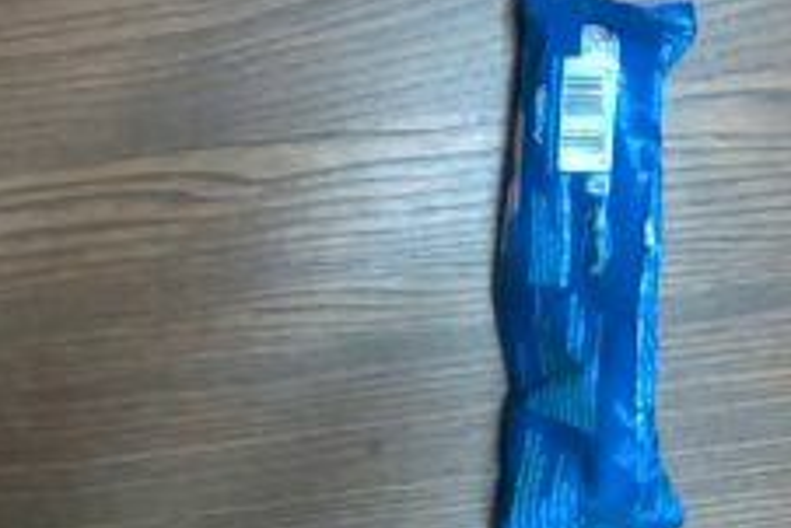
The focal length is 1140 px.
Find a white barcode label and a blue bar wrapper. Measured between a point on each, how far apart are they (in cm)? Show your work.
White barcode label: pixel (586, 71), depth ≈ 37.0 cm
Blue bar wrapper: pixel (586, 494), depth ≈ 36.7 cm
Difference in the image plane ≈ 13.7 cm
Depth difference = 37.0 - 36.7 = 0.3 cm
Straight-line distance = sqrt(difference in the image plane^2 + depth difference^2) = sqrt(13.7^2 + 0.3^2) = 13.7 cm
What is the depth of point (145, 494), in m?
0.381
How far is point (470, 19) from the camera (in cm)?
39.6
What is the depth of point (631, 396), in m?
0.362
